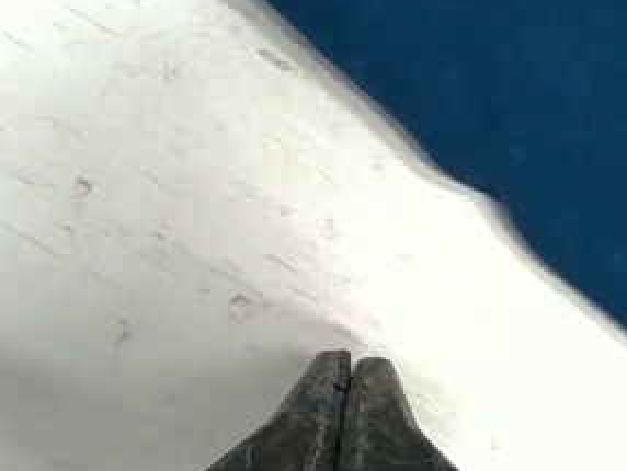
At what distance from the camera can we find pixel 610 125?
0.146 m

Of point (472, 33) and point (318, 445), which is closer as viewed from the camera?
point (318, 445)

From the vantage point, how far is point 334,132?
0.152m

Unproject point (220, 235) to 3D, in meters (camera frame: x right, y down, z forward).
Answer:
(-0.016, 0.000, 0.156)

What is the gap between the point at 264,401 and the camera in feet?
0.528

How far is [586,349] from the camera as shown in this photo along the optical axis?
0.513 feet

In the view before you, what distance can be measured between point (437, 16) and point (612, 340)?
0.067m

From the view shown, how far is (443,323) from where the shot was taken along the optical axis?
157 mm

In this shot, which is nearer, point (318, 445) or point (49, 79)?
point (318, 445)

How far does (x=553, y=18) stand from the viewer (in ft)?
0.473

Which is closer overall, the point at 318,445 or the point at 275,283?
the point at 318,445

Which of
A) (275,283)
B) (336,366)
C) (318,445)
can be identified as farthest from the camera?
(275,283)

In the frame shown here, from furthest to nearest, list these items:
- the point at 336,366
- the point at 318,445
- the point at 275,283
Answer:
the point at 275,283 → the point at 336,366 → the point at 318,445

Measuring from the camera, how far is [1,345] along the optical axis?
0.161 meters

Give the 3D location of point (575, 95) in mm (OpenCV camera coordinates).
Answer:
(45, -24, 146)

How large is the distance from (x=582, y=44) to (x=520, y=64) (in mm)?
11

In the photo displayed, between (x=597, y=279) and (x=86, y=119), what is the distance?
94mm

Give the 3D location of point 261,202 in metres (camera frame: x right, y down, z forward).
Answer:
(-0.009, -0.006, 0.154)

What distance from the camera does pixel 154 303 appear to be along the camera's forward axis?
0.159 meters

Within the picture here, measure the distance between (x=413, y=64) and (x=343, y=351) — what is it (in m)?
0.050

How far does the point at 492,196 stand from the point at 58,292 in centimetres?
8.0

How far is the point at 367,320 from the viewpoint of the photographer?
157 millimetres

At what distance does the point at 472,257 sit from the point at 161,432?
2.63 inches
